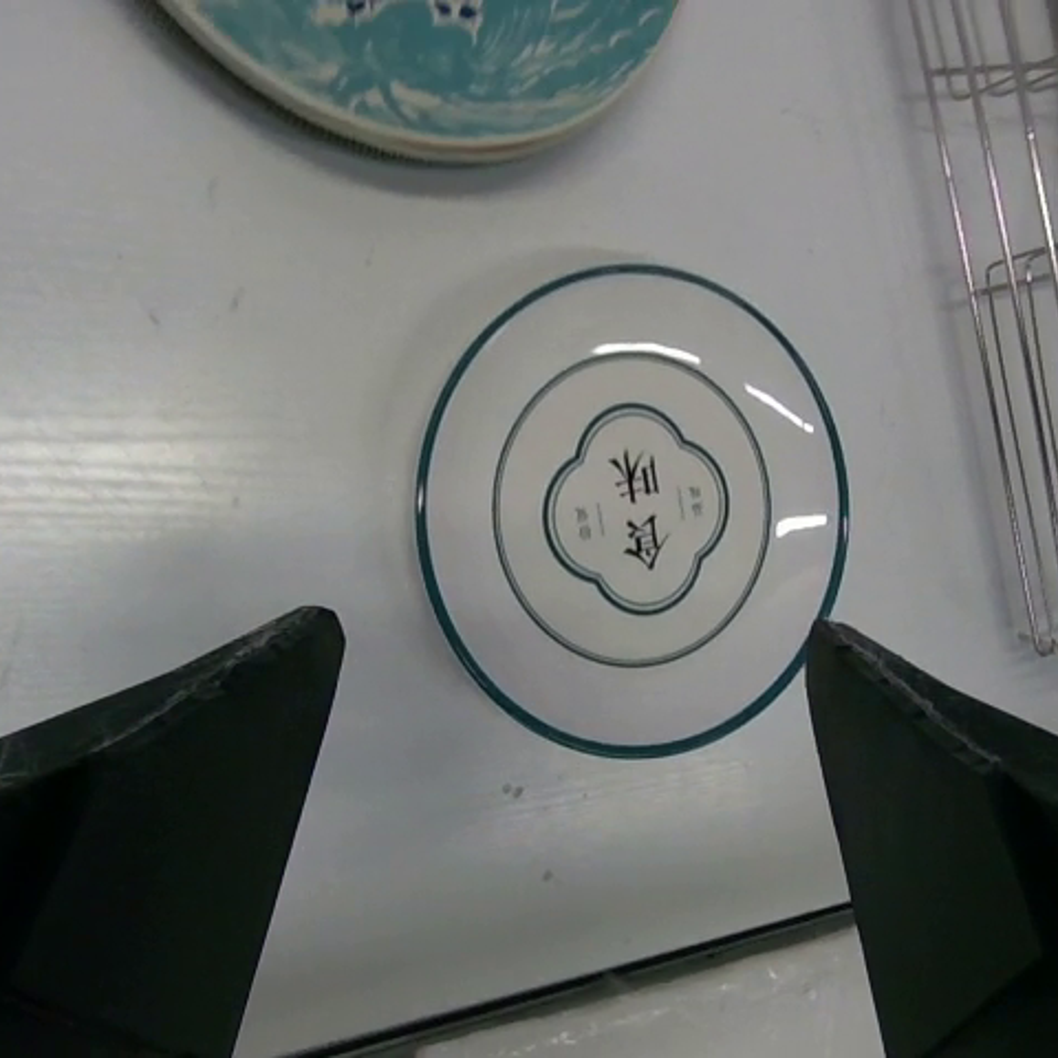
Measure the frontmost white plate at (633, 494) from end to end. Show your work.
Real size ≈ 20.4 cm
Endpoints: (632, 265), (632, 754)
Size in pixels = 754 − 265 = 489 px
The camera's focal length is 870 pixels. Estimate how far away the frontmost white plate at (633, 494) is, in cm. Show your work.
Depth = focal length × real size ÷ size in pixels = 870 × 20.4 ÷ 489 = 36.3 cm
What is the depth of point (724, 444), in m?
0.388
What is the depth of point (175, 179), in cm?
29.1
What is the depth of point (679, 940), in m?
0.382
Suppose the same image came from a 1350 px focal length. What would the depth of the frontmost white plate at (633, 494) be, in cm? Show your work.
Depth = focal length × real size ÷ size in pixels = 1350 × 20.4 ÷ 489 = 56.3 cm
